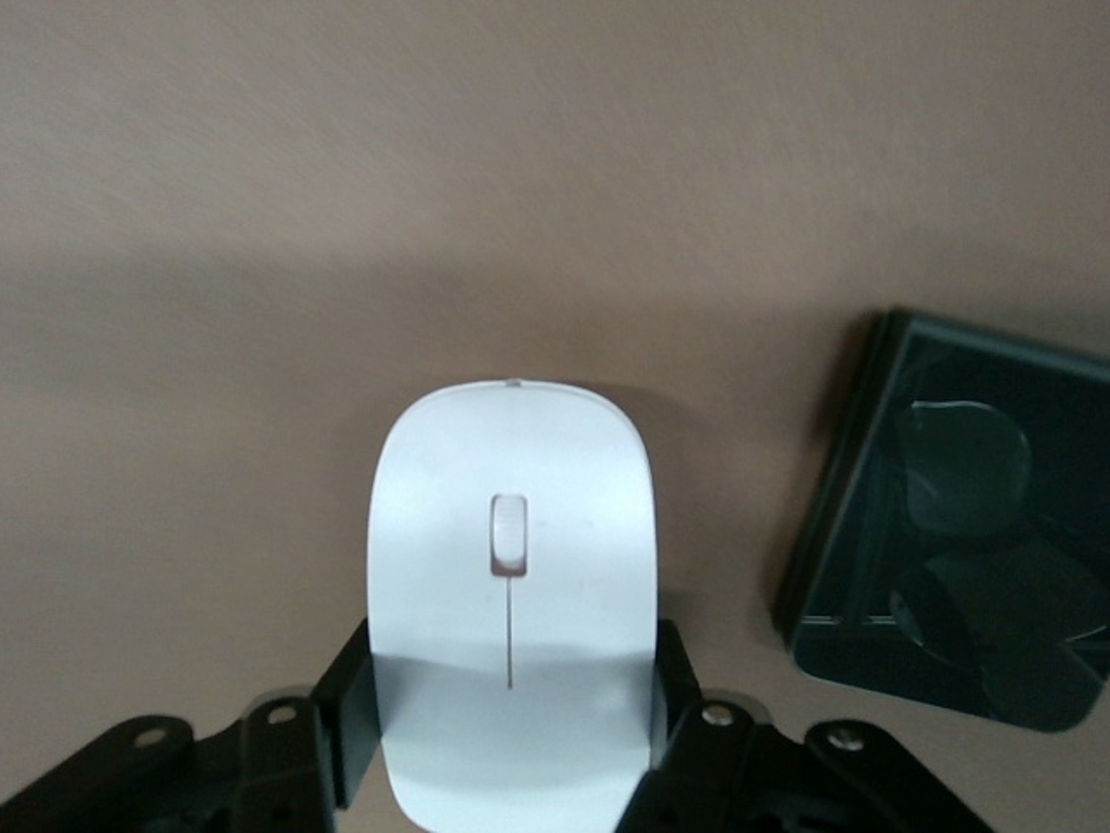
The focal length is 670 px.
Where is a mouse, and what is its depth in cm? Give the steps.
Pixel: (510, 533)
Edge pixels: (368, 606), (656, 606)
Apparent size = 656 − 368 = 288 px
Actual size ≈ 5.8 cm
Depth = focal length × actual size ÷ apparent size = 670 × 5.8 ÷ 288 = 13.5 cm
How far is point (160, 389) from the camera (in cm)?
15.6
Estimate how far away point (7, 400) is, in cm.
15.9
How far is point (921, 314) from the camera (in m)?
0.135
